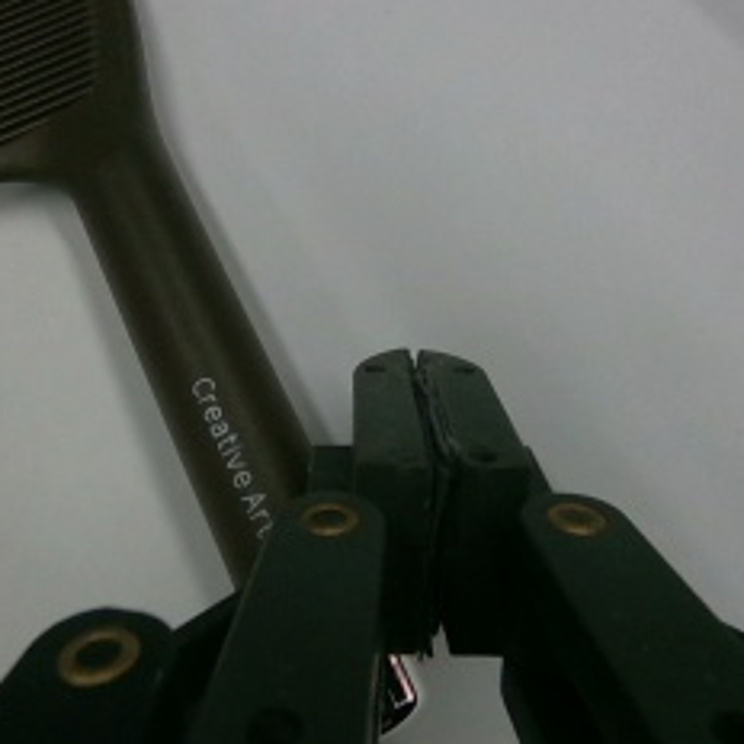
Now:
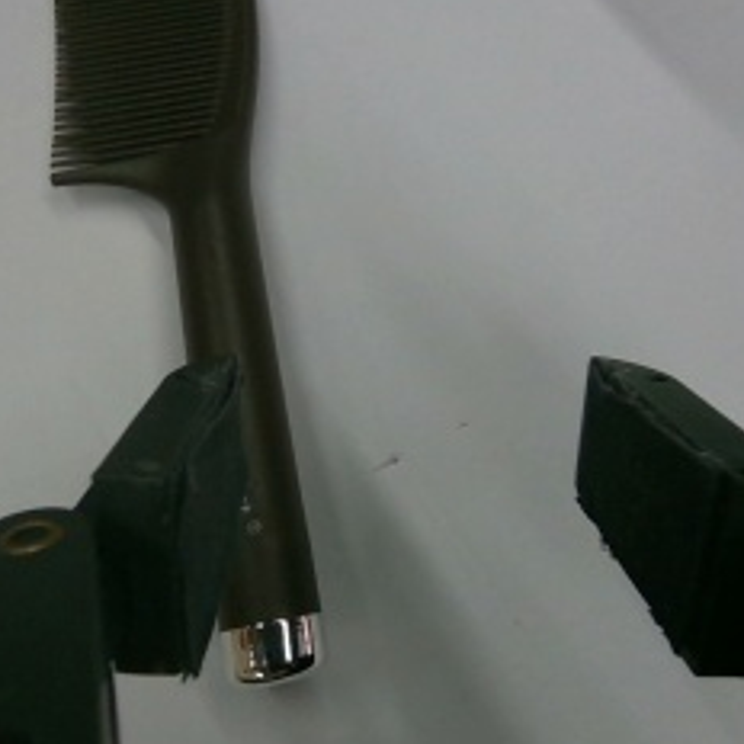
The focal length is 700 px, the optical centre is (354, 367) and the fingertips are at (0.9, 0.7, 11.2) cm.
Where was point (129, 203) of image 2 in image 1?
[15, 202]
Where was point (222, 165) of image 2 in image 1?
[122, 121]
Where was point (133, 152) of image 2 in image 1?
[3, 138]
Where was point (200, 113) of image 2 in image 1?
[77, 72]
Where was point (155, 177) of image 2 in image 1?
[40, 159]
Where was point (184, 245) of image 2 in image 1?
[100, 227]
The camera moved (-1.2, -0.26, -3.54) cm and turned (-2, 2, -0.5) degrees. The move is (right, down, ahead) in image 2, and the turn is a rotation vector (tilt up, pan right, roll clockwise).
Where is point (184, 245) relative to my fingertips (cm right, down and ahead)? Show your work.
In image 1: (100, 227)
Lens distortion: small
Without the rotation = (100, 227) rotated by (2, -2, 0.5) degrees = (71, 197)
Disparity in x = 71 - 184 = -113 px
Pixels from centre = 71 - 354 = -283 px
Depth = (focal length · move right - pixels from centre · move ahead) / disparity = (700 · (-1.2) - (-283) · (-3.54)) / (-113) = (-840 - 1001.82) / (-113) = -1841.82 / (-113) = 16.3 cm
Right of the camera = (x - centre x) · depth / focal length = (184 - 354) · 16.3 / 700 = -4.0 cm
Down from the camera = (y - centre y) · depth / focal length = (245 - 367) · 16.3 / 700 = -2.8 cm
Offset = (right, down, depth) - fingertips = (-4.0, -2.8, 16.3) - (0.9, 0.7, 11.2) = (-4.9, -3.5, 5.1) cm
Would the fingertips close on that exact spot? no
